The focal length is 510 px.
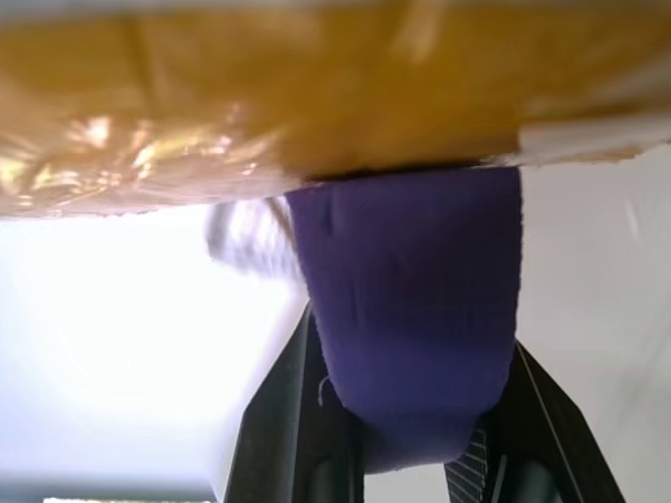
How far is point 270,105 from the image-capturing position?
46 millimetres

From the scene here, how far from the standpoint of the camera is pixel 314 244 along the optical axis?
5.6 cm

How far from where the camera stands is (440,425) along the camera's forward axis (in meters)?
0.066

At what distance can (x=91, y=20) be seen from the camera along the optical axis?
39 millimetres

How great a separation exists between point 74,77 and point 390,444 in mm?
56

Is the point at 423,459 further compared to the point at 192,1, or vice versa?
the point at 423,459

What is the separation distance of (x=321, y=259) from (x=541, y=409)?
34mm

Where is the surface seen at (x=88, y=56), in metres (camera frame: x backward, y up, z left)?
(-0.041, 0.015, 0.019)

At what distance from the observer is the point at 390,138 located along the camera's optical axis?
5.2 cm

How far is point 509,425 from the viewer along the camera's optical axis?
0.205 feet

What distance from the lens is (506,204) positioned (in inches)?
2.18

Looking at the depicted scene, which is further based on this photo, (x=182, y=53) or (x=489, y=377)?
(x=489, y=377)

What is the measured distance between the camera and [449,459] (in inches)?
2.79

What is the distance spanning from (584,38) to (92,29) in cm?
3.8

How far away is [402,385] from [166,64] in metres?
0.043

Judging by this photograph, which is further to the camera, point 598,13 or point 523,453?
point 523,453

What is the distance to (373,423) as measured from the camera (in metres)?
0.065

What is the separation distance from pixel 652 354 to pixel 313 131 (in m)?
0.290

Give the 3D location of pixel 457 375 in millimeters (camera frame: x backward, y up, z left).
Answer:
(-61, -15, -15)

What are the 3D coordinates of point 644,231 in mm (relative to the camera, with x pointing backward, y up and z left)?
(-295, 12, -180)

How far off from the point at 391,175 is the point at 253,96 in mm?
18
